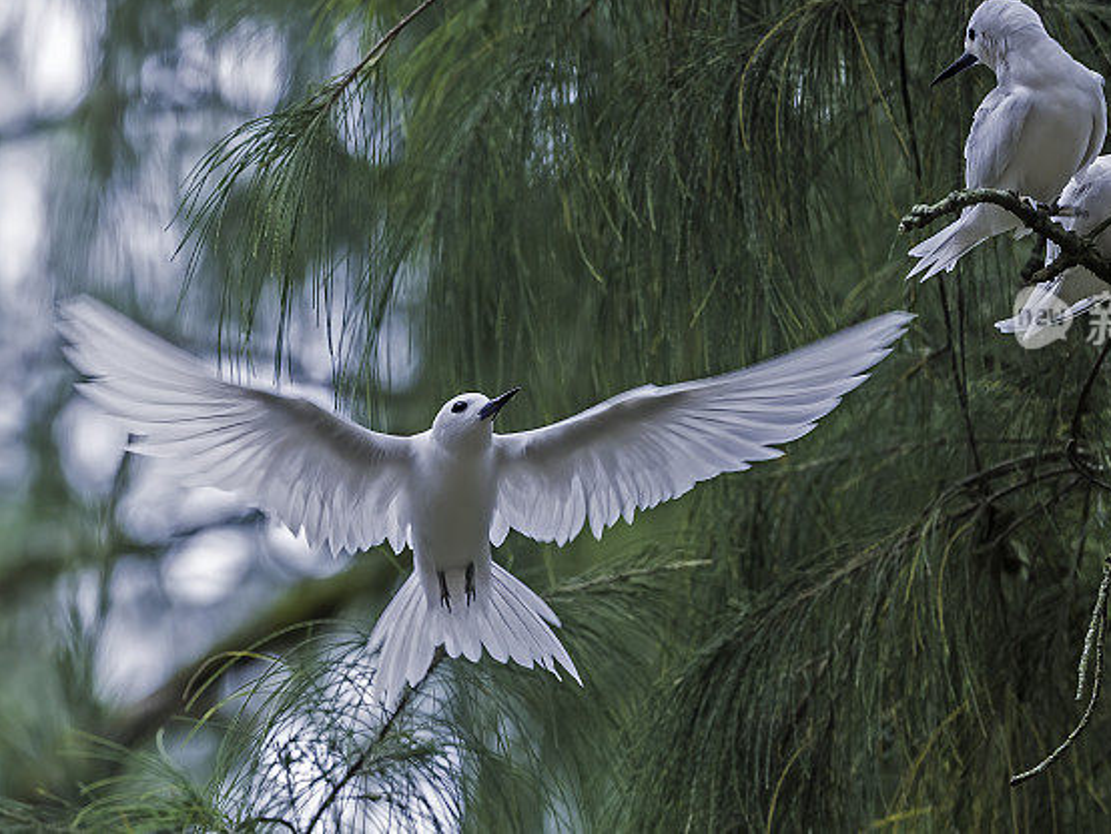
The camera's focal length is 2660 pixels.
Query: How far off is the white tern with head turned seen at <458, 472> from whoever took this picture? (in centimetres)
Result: 217.4
